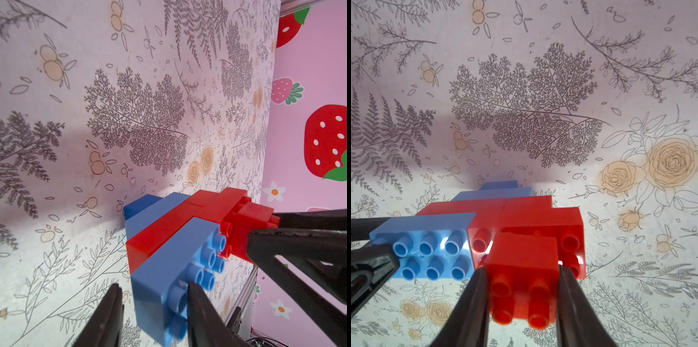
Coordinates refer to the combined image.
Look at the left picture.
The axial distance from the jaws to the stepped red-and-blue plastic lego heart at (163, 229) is 3.3 centimeters.
